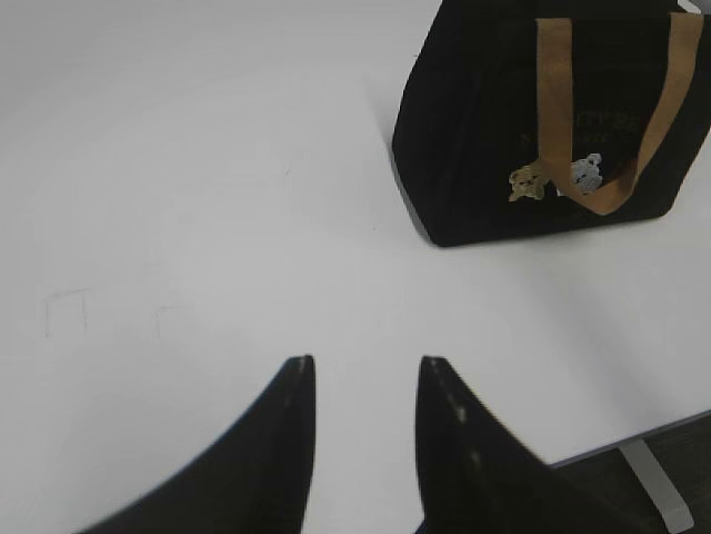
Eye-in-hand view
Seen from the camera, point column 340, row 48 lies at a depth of 70 cm.
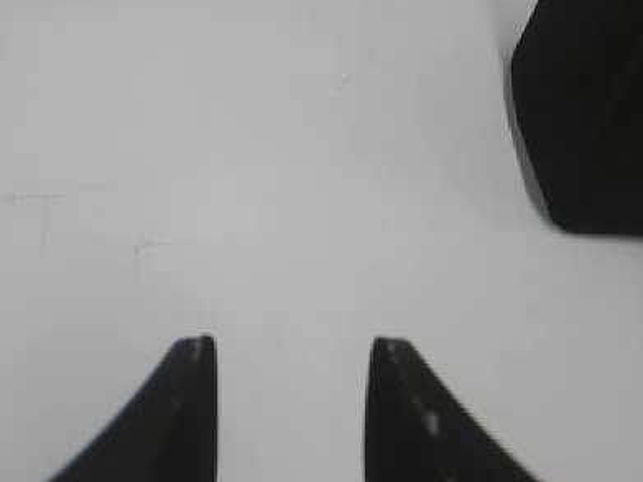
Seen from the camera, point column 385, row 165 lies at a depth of 49 cm.
